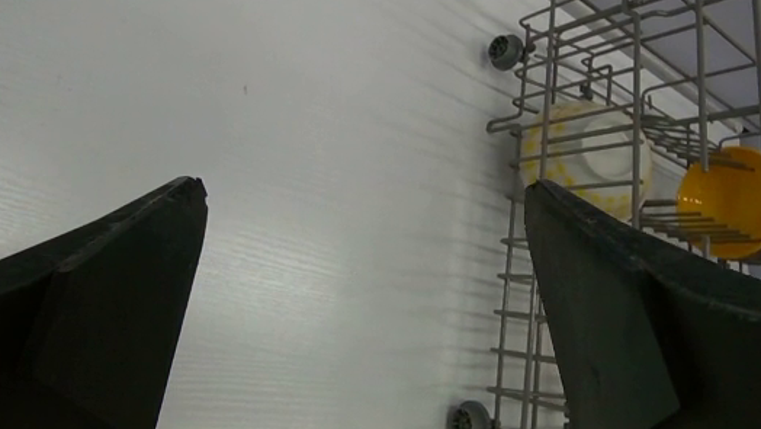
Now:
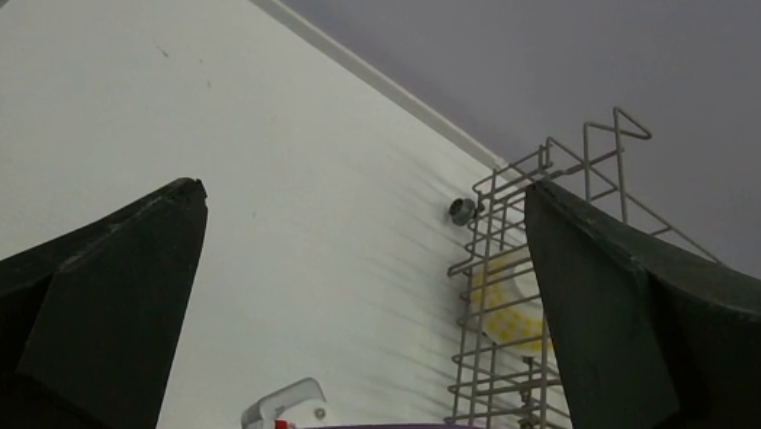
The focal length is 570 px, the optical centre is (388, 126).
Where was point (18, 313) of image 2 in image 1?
on the gripper
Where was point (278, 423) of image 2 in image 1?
moved
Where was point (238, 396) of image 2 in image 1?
[254, 324]
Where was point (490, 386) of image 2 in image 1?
hidden
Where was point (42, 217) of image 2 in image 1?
out of view
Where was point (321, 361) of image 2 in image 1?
[349, 262]
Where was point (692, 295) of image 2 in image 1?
on the gripper
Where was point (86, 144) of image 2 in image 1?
out of view
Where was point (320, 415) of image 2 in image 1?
moved
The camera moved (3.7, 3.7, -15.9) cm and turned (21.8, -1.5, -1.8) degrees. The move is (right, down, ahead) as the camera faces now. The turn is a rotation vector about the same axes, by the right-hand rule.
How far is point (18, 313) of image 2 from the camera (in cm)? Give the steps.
Match in image 1: it moves with the camera, so can't triangulate
Depth by eye ~ 7.4 cm
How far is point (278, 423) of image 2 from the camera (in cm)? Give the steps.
Match in image 1: it moved, so can't triangulate
Depth by eye ~ 28.3 cm
